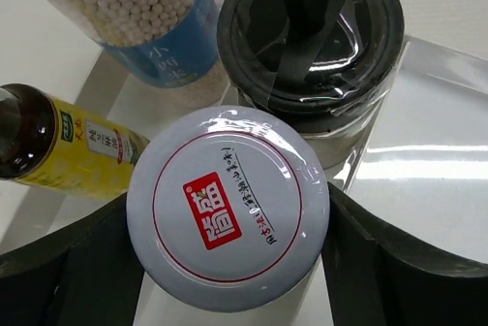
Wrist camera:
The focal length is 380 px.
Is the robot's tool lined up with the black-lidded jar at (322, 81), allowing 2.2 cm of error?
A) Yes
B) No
B
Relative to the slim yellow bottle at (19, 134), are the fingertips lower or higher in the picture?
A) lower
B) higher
A
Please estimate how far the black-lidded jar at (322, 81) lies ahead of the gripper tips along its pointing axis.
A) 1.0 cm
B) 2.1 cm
A
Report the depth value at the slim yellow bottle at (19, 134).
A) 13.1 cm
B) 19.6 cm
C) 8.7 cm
A
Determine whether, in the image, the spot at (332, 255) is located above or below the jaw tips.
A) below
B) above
A
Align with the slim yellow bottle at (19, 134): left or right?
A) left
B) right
A
